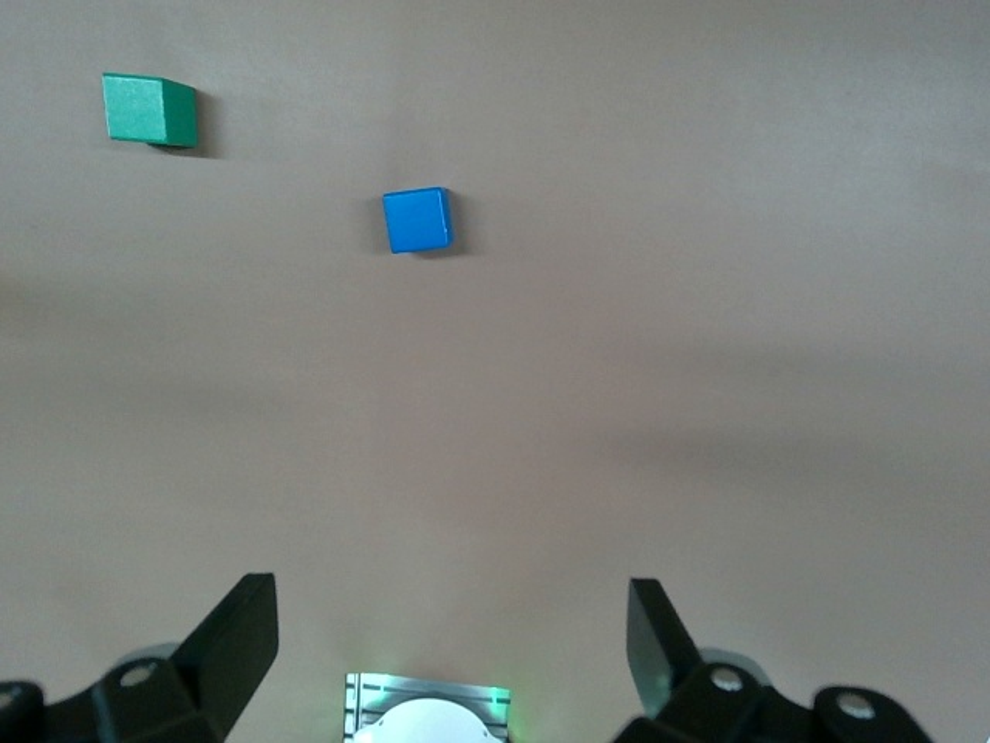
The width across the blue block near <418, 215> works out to 5 centimeters.
